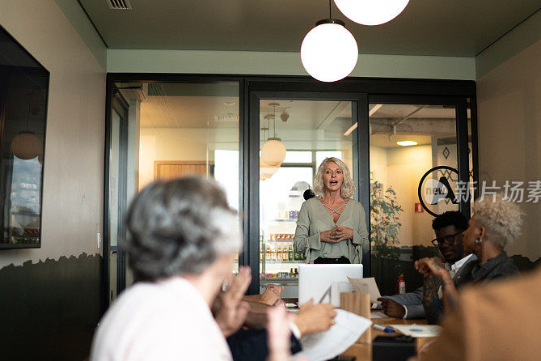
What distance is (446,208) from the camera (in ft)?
16.2

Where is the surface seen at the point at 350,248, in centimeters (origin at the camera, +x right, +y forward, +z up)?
(61, 403, -52)

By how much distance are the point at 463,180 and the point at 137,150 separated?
123 inches

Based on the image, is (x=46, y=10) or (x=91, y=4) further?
(x=91, y=4)

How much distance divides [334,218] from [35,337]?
2258 mm

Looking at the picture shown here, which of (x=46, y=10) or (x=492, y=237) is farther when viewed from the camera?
(x=46, y=10)

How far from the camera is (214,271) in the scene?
3.71 feet

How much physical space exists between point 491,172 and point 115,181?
135 inches

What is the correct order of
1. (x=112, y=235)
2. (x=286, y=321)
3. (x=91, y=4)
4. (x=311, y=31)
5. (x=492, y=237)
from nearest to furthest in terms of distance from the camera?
(x=286, y=321) → (x=492, y=237) → (x=311, y=31) → (x=91, y=4) → (x=112, y=235)

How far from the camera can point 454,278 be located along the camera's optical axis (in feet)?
8.92

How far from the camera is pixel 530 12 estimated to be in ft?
13.3

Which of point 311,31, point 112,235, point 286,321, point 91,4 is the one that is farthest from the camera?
point 112,235

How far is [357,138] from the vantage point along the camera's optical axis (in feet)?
16.1

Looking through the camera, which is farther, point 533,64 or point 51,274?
point 533,64

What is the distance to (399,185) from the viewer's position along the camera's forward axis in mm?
4944

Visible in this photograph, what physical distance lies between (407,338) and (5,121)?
5.95 ft

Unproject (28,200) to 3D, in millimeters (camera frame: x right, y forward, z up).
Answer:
(-1155, 2547, -95)

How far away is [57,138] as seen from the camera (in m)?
3.31

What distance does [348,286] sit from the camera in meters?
2.66

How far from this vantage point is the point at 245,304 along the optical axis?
1.77 meters

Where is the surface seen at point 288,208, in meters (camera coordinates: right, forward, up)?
(0.16, 4.85, -0.26)

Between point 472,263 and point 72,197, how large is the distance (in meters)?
2.63

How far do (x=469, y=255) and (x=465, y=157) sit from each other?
6.62ft
